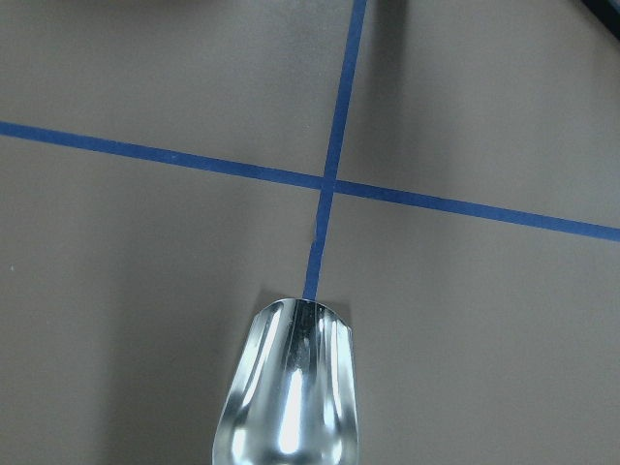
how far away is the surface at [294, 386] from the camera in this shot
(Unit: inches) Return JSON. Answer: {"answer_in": 12.4}
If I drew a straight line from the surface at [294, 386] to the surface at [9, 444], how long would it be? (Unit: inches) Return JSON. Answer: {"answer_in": 8.5}
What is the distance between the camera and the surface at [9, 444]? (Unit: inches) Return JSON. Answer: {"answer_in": 12.9}
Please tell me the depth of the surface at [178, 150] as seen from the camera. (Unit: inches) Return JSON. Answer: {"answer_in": 13.3}
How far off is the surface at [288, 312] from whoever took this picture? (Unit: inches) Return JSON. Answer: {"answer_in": 13.0}
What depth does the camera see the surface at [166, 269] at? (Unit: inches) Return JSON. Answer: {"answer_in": 13.2}
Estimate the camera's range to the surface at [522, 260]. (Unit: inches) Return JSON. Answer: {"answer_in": 13.7}
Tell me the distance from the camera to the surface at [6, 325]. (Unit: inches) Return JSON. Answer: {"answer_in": 13.0}
